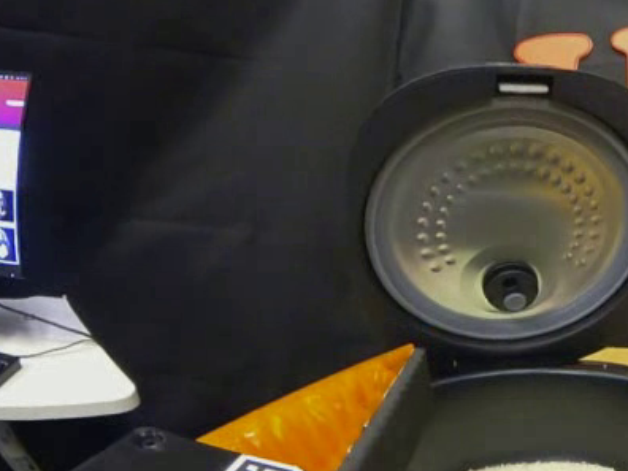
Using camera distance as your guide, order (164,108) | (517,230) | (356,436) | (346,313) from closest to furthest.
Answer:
(356,436) → (517,230) → (164,108) → (346,313)

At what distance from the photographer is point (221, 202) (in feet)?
3.117

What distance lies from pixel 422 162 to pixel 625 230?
6.10 inches

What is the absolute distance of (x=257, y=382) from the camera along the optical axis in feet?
3.370

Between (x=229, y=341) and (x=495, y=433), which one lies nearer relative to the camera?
(x=495, y=433)

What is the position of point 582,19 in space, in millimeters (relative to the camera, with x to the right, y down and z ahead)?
(451, -434, 712)

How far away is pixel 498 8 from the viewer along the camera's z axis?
33.22 inches

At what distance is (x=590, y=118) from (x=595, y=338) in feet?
0.656

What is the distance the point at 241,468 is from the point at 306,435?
0.027 metres

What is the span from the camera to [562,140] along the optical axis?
0.891ft

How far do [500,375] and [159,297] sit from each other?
75.0 cm

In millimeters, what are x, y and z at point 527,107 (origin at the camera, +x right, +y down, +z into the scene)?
(121, -84, 261)

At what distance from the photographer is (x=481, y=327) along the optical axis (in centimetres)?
35.3

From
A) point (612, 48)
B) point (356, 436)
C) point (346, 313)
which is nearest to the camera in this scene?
point (356, 436)

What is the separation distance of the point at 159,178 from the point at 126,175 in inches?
2.59

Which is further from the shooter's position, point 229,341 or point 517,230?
point 229,341

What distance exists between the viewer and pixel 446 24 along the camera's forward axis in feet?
3.039

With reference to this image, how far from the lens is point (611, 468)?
11.85 inches

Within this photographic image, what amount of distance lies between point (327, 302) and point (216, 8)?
0.675 meters

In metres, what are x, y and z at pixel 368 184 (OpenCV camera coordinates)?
(0.034, -0.036, 0.311)

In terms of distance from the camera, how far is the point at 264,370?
1.028 metres

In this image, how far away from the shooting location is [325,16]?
3.081 ft
